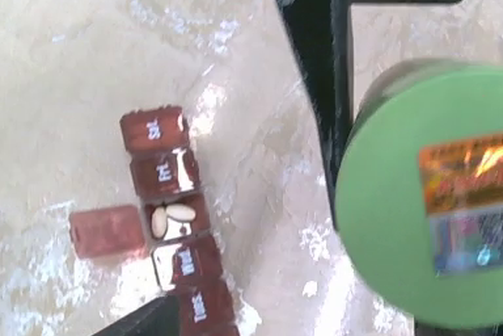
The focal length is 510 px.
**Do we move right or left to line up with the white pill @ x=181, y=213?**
left

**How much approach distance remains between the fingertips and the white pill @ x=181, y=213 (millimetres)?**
about 137 mm

